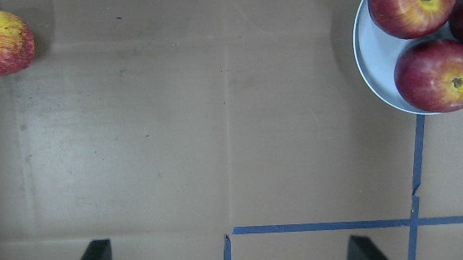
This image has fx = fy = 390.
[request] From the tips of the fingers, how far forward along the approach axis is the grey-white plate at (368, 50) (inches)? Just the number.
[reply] 11.5
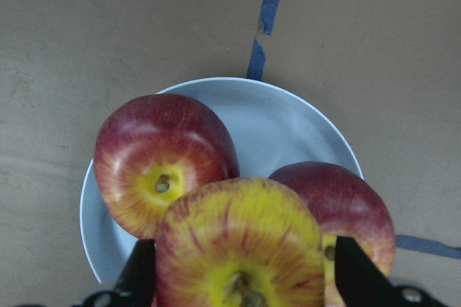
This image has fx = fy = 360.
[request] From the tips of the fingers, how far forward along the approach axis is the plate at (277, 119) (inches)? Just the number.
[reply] 2.9
